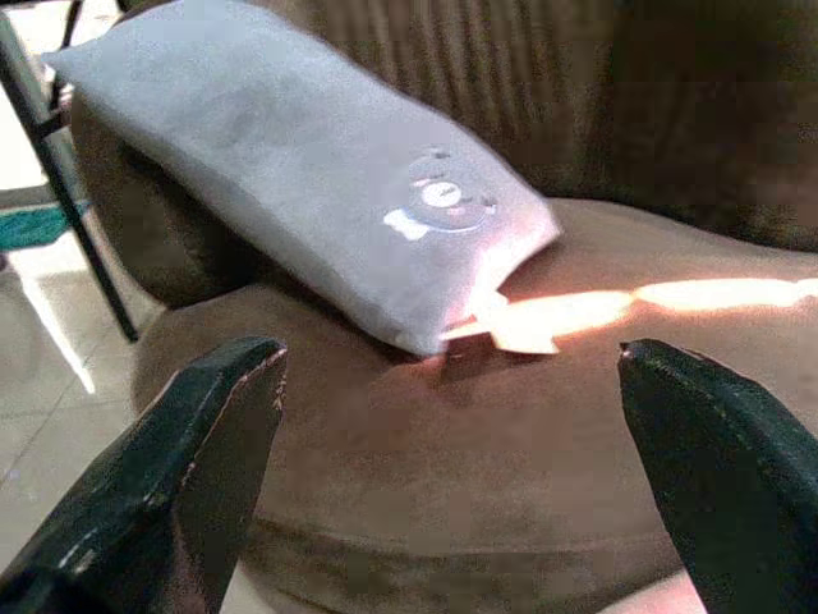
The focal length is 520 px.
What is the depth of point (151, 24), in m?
0.451
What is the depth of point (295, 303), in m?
0.518
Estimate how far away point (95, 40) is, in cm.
44.4
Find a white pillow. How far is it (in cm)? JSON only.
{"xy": [295, 166], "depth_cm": 40.8}
